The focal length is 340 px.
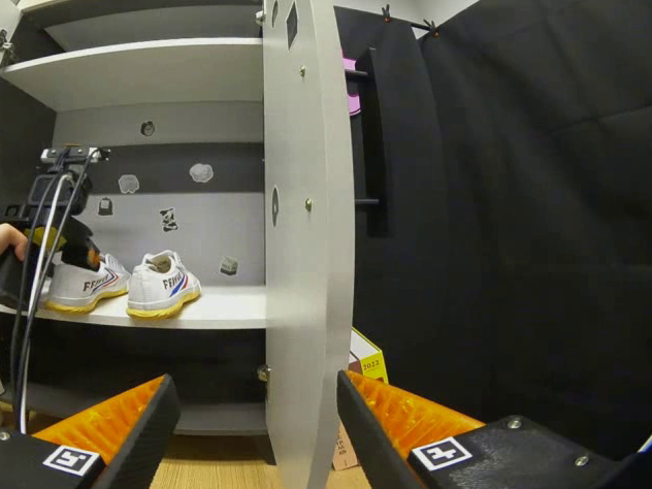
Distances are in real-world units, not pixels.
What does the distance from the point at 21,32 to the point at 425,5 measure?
2156mm

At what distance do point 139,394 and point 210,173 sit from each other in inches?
23.83

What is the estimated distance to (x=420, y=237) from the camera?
97.0 centimetres

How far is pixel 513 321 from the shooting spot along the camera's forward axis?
2.600 feet

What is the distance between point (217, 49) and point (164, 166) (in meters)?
0.316

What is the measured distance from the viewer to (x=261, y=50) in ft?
1.412

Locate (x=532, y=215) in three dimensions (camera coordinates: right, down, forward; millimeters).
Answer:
(562, -73, 753)

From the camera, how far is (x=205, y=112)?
2.058 feet

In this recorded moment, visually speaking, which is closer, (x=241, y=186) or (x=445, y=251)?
(x=241, y=186)

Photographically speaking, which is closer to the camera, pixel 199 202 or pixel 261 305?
pixel 261 305

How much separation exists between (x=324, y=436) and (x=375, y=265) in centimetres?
78.0

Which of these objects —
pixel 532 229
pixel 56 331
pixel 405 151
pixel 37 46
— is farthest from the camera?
pixel 405 151

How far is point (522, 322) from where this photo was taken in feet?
2.510

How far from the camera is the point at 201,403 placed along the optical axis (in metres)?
0.462

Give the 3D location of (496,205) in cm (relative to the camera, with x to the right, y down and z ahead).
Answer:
(50.1, -11.3, 85.8)

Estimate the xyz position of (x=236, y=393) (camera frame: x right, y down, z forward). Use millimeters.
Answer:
(-141, 302, 514)

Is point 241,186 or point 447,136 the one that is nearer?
point 241,186

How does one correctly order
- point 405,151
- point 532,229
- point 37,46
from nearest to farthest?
point 37,46
point 532,229
point 405,151

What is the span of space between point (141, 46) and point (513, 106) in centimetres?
92.7

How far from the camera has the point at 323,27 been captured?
0.164 meters

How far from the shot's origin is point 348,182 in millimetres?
172

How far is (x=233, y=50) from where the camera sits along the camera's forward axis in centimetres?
42.0

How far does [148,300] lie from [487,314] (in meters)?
0.880
